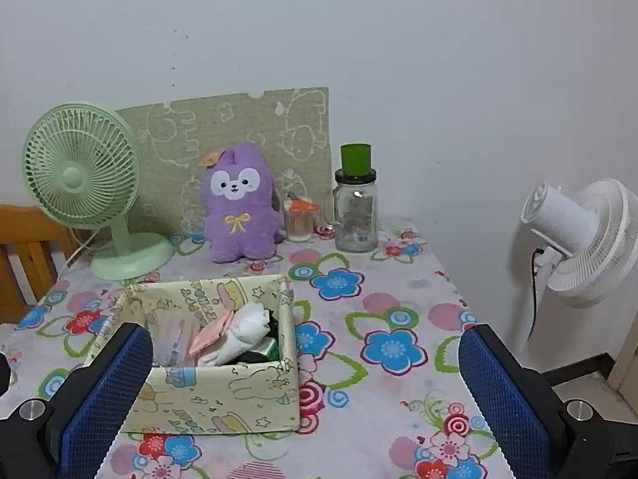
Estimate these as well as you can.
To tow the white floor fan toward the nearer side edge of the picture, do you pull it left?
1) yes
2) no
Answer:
2
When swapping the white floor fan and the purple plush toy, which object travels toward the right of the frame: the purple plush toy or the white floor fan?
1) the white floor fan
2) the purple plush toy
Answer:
2
